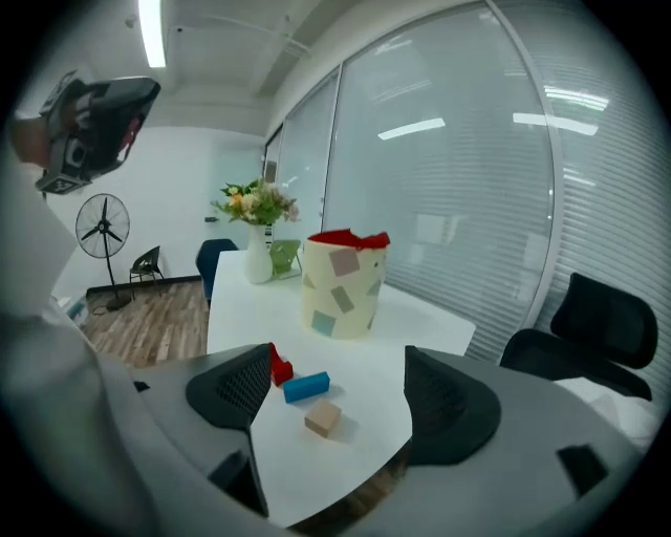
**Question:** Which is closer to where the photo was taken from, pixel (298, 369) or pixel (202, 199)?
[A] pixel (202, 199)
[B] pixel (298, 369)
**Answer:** B

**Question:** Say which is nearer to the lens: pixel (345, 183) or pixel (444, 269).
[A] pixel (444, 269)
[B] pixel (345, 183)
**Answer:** A

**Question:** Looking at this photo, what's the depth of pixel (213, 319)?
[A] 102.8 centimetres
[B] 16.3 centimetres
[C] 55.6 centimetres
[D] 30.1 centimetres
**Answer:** D

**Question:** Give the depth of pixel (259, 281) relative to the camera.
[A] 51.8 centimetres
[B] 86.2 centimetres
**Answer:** A

